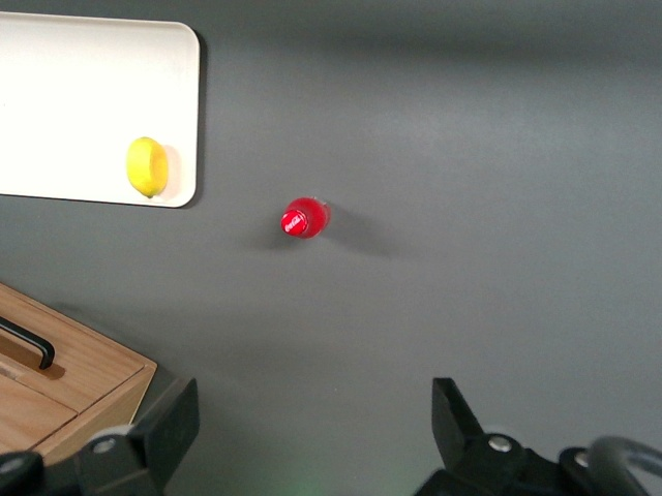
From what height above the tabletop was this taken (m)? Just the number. 0.600
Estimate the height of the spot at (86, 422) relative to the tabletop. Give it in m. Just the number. 0.157
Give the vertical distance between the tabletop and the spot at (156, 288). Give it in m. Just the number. 0.000
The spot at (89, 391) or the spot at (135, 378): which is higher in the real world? spot at (89, 391)
